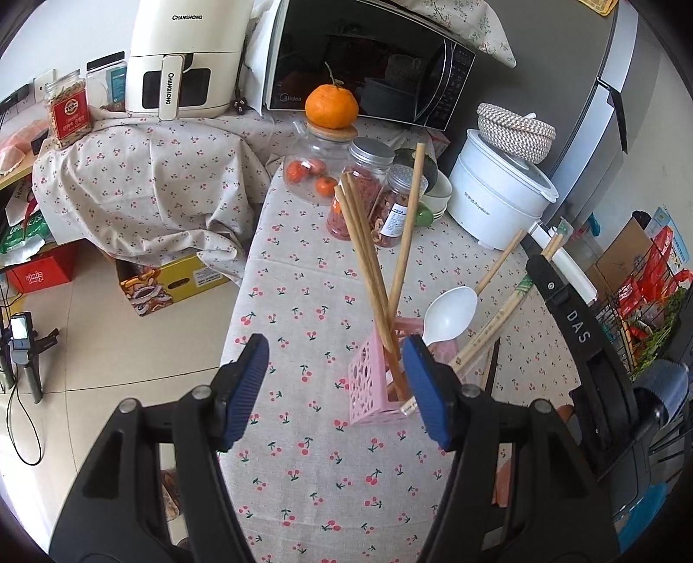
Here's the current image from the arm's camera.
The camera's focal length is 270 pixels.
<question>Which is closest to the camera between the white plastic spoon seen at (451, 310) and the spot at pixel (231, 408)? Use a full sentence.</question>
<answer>Of the two, the white plastic spoon seen at (451, 310) and the spot at pixel (231, 408), the one nearest the camera is the spot at pixel (231, 408).</answer>
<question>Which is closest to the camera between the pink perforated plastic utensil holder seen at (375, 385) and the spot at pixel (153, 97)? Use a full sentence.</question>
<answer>Of the two, the pink perforated plastic utensil holder seen at (375, 385) and the spot at pixel (153, 97), the one nearest the camera is the pink perforated plastic utensil holder seen at (375, 385).</answer>
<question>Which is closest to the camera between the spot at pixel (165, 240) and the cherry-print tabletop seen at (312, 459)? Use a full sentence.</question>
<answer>Of the two, the spot at pixel (165, 240) and the cherry-print tabletop seen at (312, 459), the one nearest the camera is the cherry-print tabletop seen at (312, 459).</answer>
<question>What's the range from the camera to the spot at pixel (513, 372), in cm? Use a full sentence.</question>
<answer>Relative to the camera, the spot at pixel (513, 372) sits at a depth of 31.2 centimeters.</answer>
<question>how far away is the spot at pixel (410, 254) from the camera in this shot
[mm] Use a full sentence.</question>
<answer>From where the picture was taken, the spot at pixel (410, 254) is about 417 millimeters away.</answer>
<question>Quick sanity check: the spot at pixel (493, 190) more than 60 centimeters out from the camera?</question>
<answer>No.</answer>
